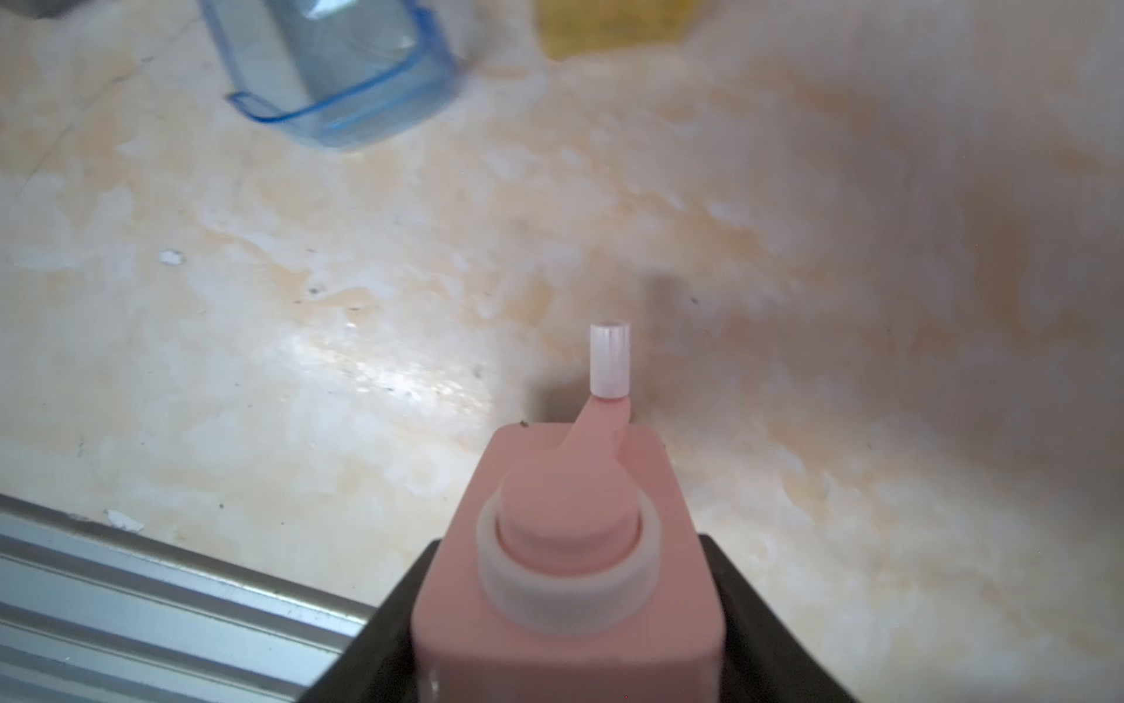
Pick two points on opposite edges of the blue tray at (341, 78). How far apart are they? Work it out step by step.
True size ≈ 7.7 cm
Opposite edges: (228, 74), (461, 74)
Size in the image = 461 - 228 = 233 px
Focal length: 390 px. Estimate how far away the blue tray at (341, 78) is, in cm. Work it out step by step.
Distance = focal length · true size / size in the image = 390 · 7.7 / 233 = 12.9 cm
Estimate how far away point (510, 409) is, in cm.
15.5
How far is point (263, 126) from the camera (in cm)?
13.3
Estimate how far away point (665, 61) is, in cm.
13.3
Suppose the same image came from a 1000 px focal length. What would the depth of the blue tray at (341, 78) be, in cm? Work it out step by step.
Distance = focal length · true size / size in the image = 1000 · 7.7 / 233 = 33.0 cm
